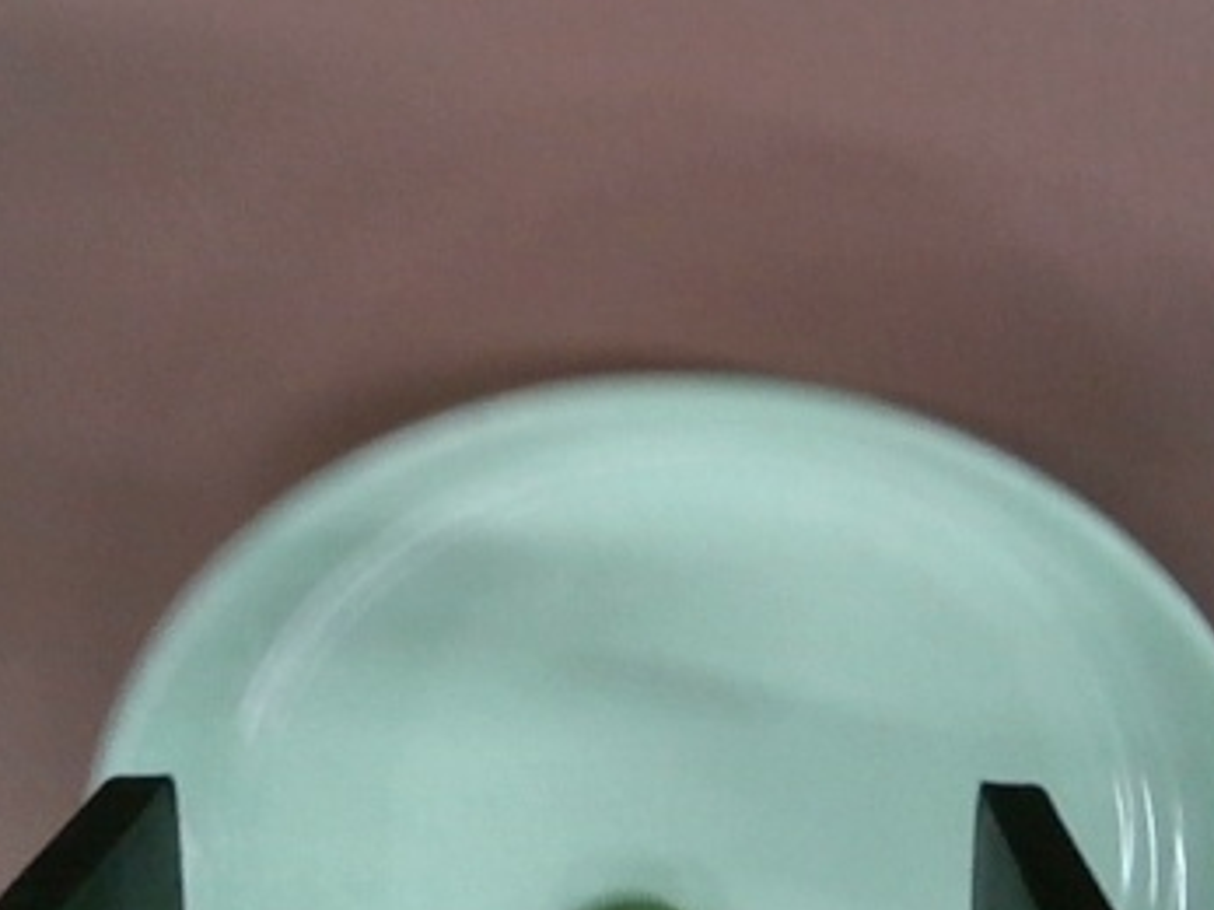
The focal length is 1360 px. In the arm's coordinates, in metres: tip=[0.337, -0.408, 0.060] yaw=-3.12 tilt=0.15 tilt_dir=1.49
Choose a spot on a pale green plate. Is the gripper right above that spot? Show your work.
Pale green plate: at (701, 645)
Spot straight below the gripper: (606, 625)
Offset right in the picture ≈ 0.016 m
Offset up in the picture ≈ -0.004 m
Picture right, in the arm's axes = (cos(yaw), sin(yaw)) = (cos(-3.12), sin(-3.12)) = (-1.000, -0.022)
Picture up, in the arm's axes = (-sin(yaw), cos(yaw)) = (0.022, -1.000)
Move = offset right × picture right + offset up × picture up = 0.016 × (-1.000, -0.022) + (-0.004) × (0.022, -1.000) = (-0.016, 0.004) m
New position = tip + move = (0.337, -0.408) + (-0.016, 0.004) = (0.321, -0.404) m
Distance to move = √((-0.016)² + 0.004²) = 0.016 m
Lined up (within 0.02 m)? 0.016 < 0.02, so yes
